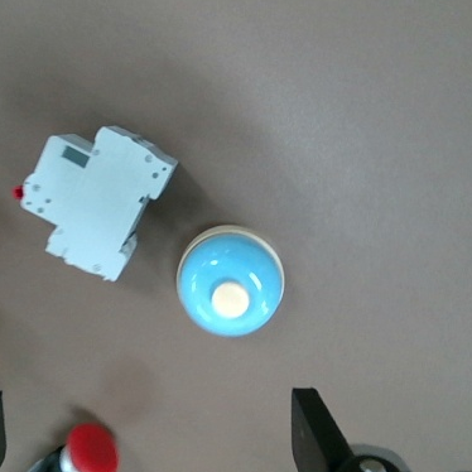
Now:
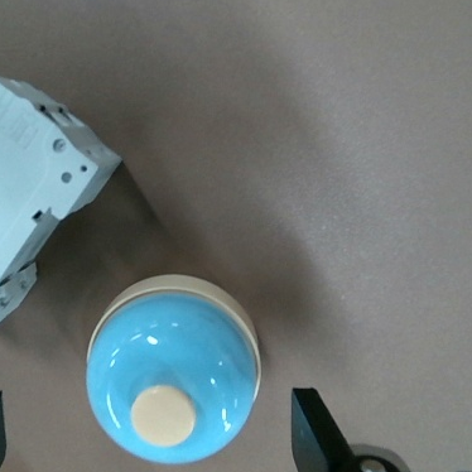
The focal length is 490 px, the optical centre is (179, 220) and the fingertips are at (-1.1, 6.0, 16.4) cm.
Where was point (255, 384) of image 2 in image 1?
[281, 283]
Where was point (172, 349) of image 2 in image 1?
[228, 265]
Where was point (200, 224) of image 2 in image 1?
[231, 191]
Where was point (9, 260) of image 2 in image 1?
[128, 228]
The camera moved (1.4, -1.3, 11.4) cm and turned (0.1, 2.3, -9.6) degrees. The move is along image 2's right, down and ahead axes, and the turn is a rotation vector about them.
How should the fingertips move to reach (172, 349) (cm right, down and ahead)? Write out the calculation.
Match in image 1: (228, 265)
Lens distortion: small
With the camera's turn undone = (228, 265) rotated by (-0.1, -2.3, 9.6) degrees = (200, 272)
Parallax in y = 272 - 349 = -77 px
Pixels from centre = 272 - 220 = 52 px
Depth = (focal length * move down - pixels from centre * move ahead) / parallax = (490 * (-1.3) - 52 * 11.4) / (-77) = (-637 - 592.8) / (-77) = -1229.8 / (-77) = 16.0 cm
Right of the camera = (x - centre x) * depth / focal length = (172 - 179) * 16.0 / 490 = -0.2 cm
Down from the camera = (y - centre y) * depth / focal length = (349 - 220) * 16.0 / 490 = 4.2 cm
From the fingertips = (right, down, depth) - fingertips = (-0.2, 4.2, 16.0) - (-1.1, 6.0, 16.4) = (0.9, -1.8, -0.4) cm
Between the fingers? maybe
